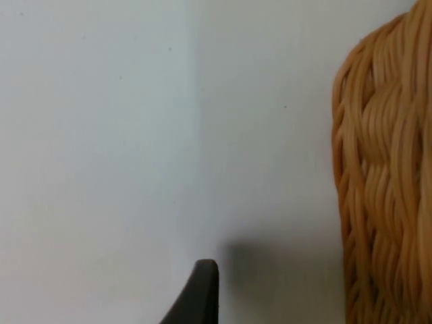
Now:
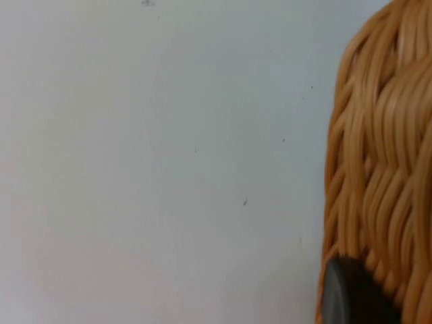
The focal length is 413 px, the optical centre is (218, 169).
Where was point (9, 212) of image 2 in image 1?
[25, 215]
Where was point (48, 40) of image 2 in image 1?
out of view
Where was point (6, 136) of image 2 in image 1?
[8, 95]
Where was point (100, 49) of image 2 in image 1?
out of view
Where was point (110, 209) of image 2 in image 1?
[171, 197]
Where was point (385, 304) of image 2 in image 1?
on the gripper
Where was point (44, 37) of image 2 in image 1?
out of view
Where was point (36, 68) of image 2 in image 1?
out of view
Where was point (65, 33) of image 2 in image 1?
out of view
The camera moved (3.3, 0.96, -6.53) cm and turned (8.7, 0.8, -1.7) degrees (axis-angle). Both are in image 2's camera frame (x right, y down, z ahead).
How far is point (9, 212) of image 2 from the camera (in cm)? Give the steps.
Match in image 1: (25, 215)
Lens distortion: small
With the camera's turn undone = (25, 215) rotated by (-8.7, -0.8, 1.7) degrees = (10, 274)
Disparity in y = 274 − 212 = 62 px
Pixels from centre = 274 − 169 = 105 px
Depth = (focal length × move down − pixels from centre × move ahead) / disparity = (413 × 0.96 − 105 × (-6.53)) / 62 = (396.48 − (-685.65)) / 62 = 1082.13 / 62 = 17.5 cm
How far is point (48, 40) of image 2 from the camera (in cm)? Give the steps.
Match in image 1: out of view, so can't triangulate
Estimated depth ≈ 17.7 cm
